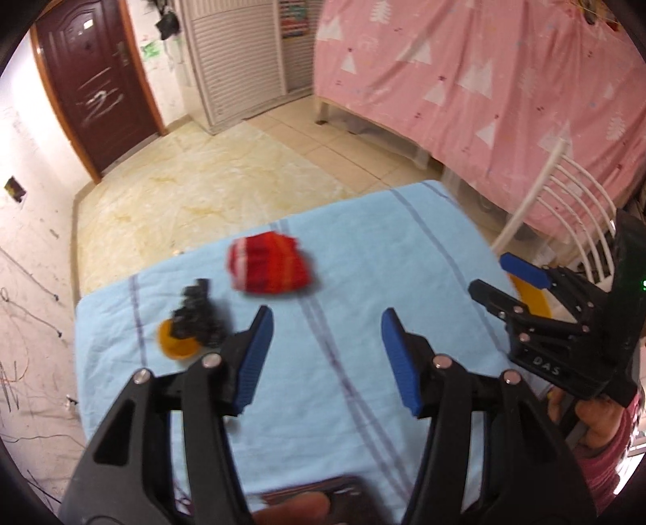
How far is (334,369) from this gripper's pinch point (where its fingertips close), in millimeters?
104

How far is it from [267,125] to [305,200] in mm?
939

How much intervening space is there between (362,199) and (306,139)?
154.4 centimetres

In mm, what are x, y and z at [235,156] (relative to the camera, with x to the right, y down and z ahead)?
(-639, -692, 1564)

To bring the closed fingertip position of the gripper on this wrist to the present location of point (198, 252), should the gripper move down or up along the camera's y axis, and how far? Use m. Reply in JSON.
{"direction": "up", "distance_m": 0.038}

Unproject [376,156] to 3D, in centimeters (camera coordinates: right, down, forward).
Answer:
(32.9, -65.5, 154.4)

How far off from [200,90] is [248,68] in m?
0.42

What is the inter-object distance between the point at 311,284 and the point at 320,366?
0.08 meters

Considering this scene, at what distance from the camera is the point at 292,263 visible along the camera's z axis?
243 mm

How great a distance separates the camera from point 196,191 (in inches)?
54.91

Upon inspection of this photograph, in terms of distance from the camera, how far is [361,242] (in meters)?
0.28

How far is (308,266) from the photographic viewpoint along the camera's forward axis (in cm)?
26.4

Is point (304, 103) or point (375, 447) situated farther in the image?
point (304, 103)

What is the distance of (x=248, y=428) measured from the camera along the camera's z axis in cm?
17.5

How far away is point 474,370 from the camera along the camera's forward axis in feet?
0.65

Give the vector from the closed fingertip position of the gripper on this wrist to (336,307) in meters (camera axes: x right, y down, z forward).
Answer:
(0.010, 0.016, 0.110)

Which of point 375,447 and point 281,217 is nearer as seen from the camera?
point 375,447

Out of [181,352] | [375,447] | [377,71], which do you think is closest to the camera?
[375,447]

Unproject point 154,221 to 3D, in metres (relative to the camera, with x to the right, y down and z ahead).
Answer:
(-1.082, -0.212, 1.276)

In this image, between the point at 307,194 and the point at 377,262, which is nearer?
the point at 377,262

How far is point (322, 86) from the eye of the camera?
1451 mm

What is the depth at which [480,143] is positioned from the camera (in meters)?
0.97

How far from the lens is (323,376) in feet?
0.67

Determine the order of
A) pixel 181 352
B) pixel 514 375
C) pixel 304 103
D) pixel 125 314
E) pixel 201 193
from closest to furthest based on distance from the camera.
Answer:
pixel 514 375
pixel 181 352
pixel 125 314
pixel 201 193
pixel 304 103

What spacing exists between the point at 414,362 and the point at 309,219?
9.36 inches

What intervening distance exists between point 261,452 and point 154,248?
137.9cm

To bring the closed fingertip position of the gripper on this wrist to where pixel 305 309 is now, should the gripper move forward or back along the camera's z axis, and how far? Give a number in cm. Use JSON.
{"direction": "forward", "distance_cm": 10.9}
